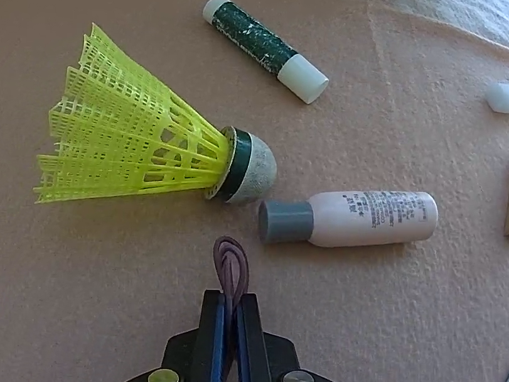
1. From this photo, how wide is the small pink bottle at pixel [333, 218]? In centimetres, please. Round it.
2 cm
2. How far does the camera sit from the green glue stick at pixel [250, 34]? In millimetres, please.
167 mm
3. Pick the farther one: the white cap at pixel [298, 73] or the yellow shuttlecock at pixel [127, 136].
the white cap
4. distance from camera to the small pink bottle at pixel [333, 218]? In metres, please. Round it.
0.13 m
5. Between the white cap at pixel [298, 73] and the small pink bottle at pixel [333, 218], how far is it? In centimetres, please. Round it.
7 cm
